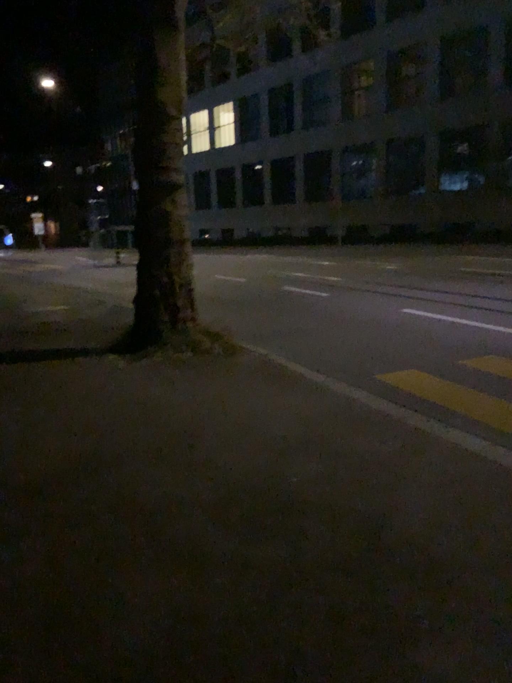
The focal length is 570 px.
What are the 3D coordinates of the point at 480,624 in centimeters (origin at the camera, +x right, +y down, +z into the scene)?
(87, 113, 222)

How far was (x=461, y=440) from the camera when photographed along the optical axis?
420cm

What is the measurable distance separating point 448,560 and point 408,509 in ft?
1.67

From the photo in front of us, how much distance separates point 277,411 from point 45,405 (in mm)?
2018

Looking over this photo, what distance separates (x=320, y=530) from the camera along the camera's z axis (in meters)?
2.93

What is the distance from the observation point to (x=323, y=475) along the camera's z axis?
11.9 feet

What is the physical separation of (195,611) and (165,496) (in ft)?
3.45

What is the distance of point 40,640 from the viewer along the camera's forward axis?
7.03 feet

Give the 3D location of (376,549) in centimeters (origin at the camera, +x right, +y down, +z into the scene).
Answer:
(58, 104, 275)

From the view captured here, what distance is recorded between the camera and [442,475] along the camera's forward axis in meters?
3.60

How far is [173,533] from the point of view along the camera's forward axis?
9.49 feet

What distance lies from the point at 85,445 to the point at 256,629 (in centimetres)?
227

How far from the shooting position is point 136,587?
2.46m

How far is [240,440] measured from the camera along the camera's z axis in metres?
4.20

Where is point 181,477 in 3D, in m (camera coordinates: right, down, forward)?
(-0.46, 0.89, 3.56)

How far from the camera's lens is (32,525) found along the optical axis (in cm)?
300

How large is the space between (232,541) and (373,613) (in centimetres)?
80
